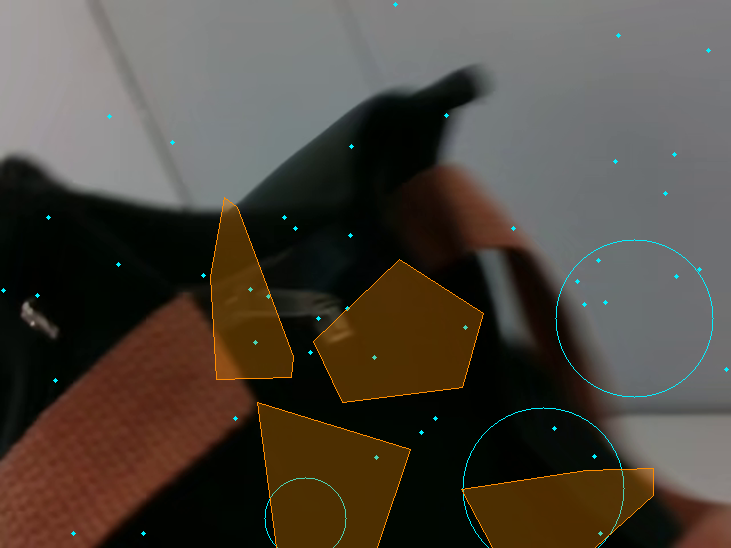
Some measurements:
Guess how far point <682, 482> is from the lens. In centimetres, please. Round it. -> 52
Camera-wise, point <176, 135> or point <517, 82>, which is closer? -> point <517, 82>
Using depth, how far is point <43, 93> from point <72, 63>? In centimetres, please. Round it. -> 5
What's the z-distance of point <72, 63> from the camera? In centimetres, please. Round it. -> 79
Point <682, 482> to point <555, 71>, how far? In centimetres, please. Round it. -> 32
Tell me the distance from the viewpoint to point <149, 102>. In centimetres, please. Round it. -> 76
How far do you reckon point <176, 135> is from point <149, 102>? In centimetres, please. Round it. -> 5
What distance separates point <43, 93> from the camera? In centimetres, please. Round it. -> 78
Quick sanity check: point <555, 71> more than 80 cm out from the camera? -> No
